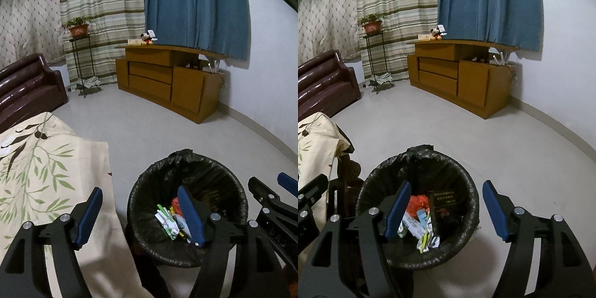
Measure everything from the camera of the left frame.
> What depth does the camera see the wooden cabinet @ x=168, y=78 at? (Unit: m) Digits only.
1.244
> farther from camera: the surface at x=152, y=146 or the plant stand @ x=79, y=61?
plant stand @ x=79, y=61
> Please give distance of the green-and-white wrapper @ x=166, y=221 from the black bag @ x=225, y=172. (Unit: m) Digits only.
0.171
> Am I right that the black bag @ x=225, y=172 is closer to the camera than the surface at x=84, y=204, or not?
no
